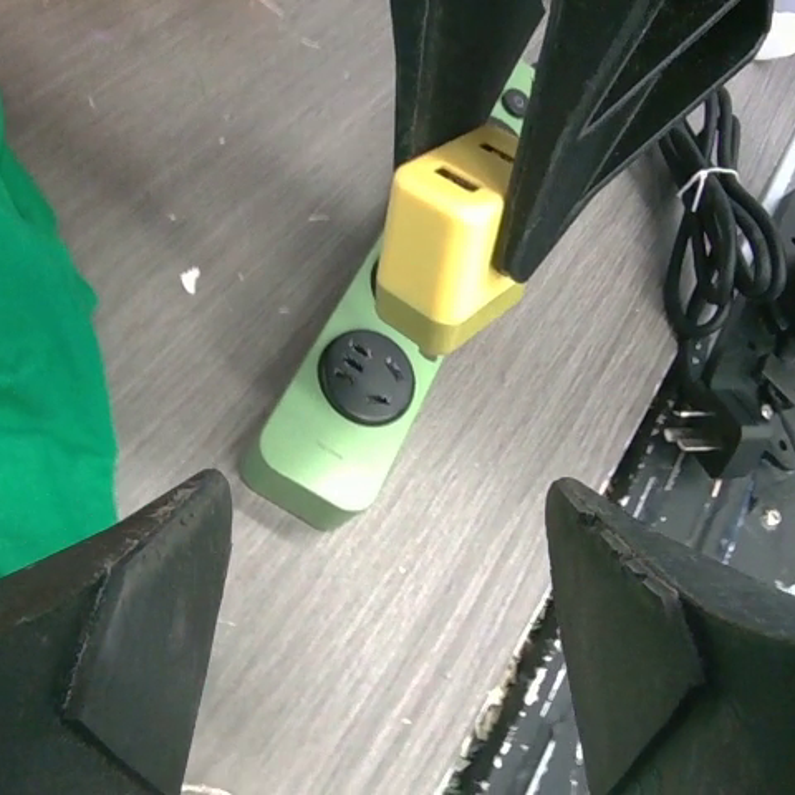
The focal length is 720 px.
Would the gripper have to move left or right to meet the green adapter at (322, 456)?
Left
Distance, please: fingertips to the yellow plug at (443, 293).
50 millimetres
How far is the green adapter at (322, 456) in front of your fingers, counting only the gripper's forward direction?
58 millimetres
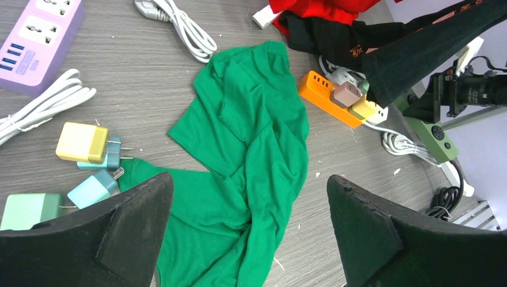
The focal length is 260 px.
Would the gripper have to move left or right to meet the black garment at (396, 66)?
Right
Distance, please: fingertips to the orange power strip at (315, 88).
403 millimetres
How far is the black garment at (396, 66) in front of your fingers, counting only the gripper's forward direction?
236 millimetres
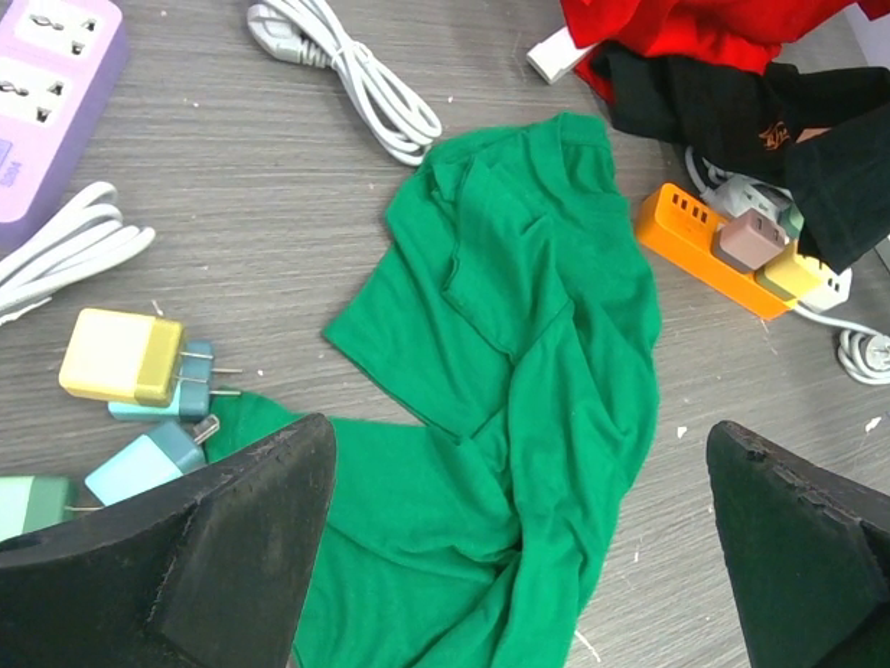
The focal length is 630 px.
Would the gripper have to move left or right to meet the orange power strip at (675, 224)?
Right
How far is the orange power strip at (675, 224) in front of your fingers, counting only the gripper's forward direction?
329 millimetres
